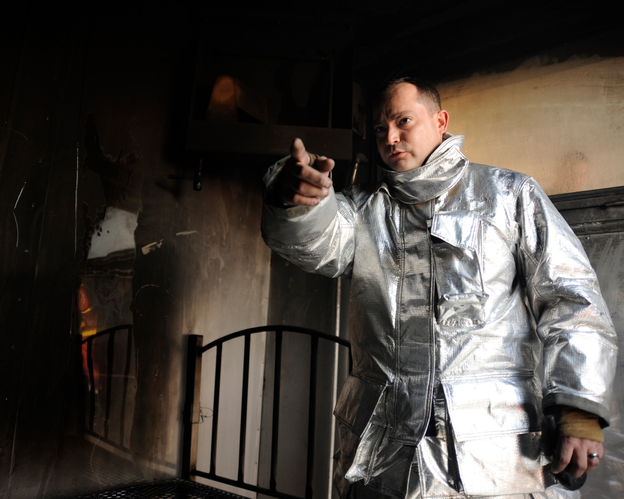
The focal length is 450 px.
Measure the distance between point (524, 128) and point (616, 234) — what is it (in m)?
0.66

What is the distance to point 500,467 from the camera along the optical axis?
0.98m

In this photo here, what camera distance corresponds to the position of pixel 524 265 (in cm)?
115

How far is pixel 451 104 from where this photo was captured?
94.7 inches

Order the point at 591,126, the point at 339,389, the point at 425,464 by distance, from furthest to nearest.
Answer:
1. the point at 339,389
2. the point at 591,126
3. the point at 425,464

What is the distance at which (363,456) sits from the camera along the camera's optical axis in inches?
42.0

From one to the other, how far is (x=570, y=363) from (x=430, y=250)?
394mm

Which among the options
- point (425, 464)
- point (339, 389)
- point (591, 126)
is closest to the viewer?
point (425, 464)

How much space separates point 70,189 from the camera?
197 cm

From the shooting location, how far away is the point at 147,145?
2320mm

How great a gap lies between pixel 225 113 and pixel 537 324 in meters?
1.75

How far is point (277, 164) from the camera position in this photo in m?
1.05

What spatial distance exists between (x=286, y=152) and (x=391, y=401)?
1.41 m

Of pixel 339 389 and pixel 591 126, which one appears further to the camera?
pixel 339 389

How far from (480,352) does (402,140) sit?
61 centimetres

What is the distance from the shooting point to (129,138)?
2.24m

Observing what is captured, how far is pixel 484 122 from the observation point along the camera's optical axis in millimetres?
2275

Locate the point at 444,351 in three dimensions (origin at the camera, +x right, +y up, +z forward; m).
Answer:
(0.31, -0.24, 1.05)

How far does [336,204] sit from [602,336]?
69cm

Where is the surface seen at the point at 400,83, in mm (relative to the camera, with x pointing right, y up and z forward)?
(265, 499, 1354)

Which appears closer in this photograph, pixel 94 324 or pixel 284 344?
pixel 94 324

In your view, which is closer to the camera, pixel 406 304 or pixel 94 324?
pixel 406 304

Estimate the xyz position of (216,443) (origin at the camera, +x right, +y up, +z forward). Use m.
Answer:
(-0.47, -0.95, 2.21)
